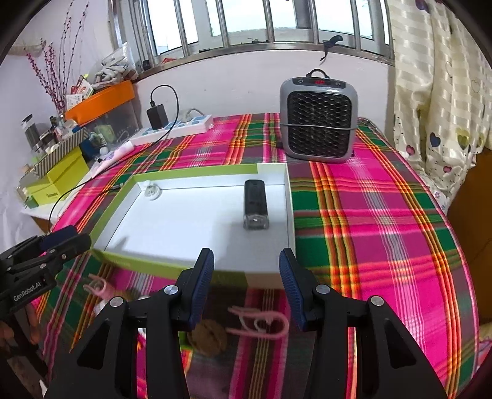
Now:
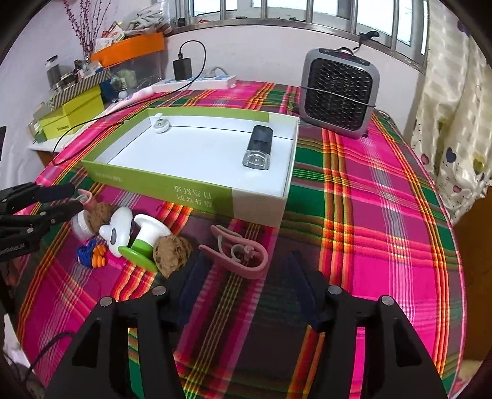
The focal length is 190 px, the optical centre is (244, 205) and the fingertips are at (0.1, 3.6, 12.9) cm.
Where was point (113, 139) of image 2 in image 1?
[108, 216]
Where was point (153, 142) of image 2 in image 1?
[148, 210]
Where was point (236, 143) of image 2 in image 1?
[230, 202]
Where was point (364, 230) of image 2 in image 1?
[368, 265]
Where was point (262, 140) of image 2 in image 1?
[257, 201]
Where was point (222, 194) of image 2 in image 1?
[234, 275]
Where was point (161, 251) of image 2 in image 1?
[195, 336]
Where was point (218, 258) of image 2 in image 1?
[245, 334]
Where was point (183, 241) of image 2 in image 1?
[212, 325]
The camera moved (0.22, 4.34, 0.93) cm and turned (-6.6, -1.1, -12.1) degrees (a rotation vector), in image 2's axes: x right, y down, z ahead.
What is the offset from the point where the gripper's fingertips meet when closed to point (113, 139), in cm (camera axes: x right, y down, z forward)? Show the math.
Same point in image 1: (108, 216)
Lens distortion: too large to triangulate
Depth by eye ~ 20.6 cm
Right of the camera ~ -18.4 cm
Down from the camera ~ -9.3 cm
From the fingertips = (right, down, depth) - fingertips = (-18.4, -9.3, 20.6) - (0.1, 3.6, 12.9) = (-18.5, -12.9, 7.7) cm
Would the fingertips close on that exact spot? no
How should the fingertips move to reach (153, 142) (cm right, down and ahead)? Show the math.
Same point in image 1: (148, 210)
Lens distortion: too large to triangulate
Depth by eye ~ 24.0 cm
Right of the camera ~ -13.2 cm
Down from the camera ~ -9.2 cm
From the fingertips = (right, down, depth) - fingertips = (-13.2, -9.2, 24.0) - (0.1, 3.6, 12.9) = (-13.3, -12.8, 11.1) cm
Would the fingertips close on that exact spot? no
